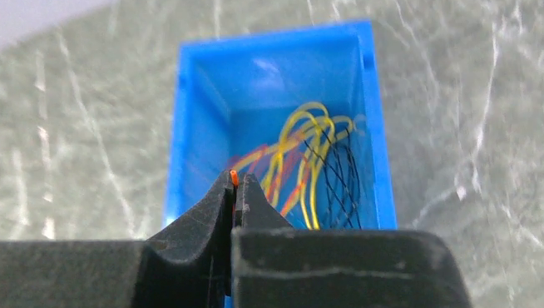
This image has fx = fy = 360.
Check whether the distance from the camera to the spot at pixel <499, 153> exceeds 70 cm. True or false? False
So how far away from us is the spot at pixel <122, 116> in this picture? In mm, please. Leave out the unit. 413
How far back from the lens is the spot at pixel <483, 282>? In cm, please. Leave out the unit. 30.4
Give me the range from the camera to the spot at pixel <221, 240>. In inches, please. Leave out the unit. 3.3
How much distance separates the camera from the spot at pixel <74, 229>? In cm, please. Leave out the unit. 37.9
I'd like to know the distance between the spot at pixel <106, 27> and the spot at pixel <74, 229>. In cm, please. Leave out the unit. 26.3
